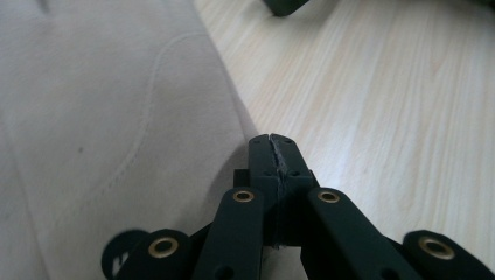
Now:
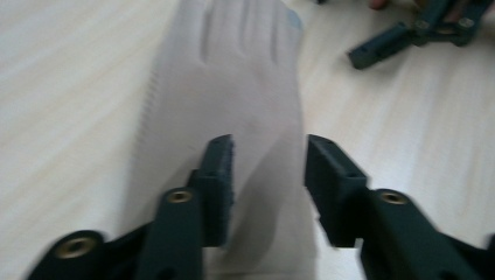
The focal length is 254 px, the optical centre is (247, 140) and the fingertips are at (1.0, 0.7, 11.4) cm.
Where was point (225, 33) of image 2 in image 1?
out of view
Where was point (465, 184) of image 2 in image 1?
[410, 170]
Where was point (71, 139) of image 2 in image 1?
out of view
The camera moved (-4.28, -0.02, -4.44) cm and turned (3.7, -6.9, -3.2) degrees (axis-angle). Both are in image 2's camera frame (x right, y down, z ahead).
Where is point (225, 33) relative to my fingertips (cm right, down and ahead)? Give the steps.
Match in image 1: out of view, so can't triangulate
Depth ≈ 20.0 cm
Right of the camera = (x - centre x) · depth / focal length = (225 - 247) · 20.0 / 254 = -1.7 cm
Down from the camera = (y - centre y) · depth / focal length = (33 - 140) · 20.0 / 254 = -8.4 cm
From the fingertips = (right, down, depth) - fingertips = (-1.7, -8.4, 20.0) - (1.0, 0.7, 11.4) = (-2.7, -9.1, 8.6) cm
Would the fingertips close on that exact spot? no
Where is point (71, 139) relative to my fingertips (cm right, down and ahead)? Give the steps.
Match in image 1: out of view, so can't triangulate
Depth ≈ 15.3 cm
Right of the camera = (x - centre x) · depth / focal length = (71 - 247) · 15.3 / 254 = -10.6 cm
Down from the camera = (y - centre y) · depth / focal length = (139 - 140) · 15.3 / 254 = -0.1 cm
From the fingertips = (right, down, depth) - fingertips = (-10.6, -0.1, 15.3) - (1.0, 0.7, 11.4) = (-11.6, -0.8, 3.9) cm
Would the fingertips close on that exact spot? no
